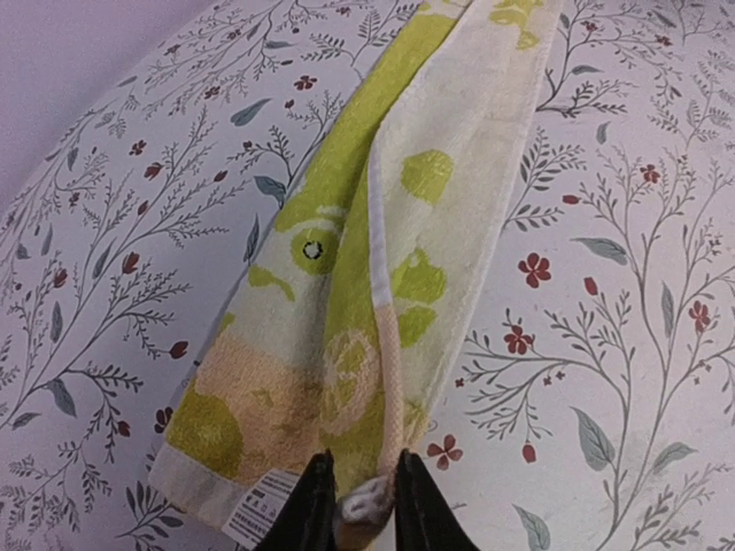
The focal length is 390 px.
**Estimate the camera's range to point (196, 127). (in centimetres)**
Around 25.9 centimetres.

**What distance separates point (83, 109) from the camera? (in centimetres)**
I'd estimate 32.3 centimetres.

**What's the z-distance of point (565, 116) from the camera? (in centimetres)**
It's about 21.0 centimetres away.

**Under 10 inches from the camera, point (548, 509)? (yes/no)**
yes

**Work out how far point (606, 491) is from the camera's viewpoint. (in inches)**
Close to 5.0 inches.

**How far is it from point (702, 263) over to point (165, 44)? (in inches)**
Roughly 19.6 inches in a straight line.

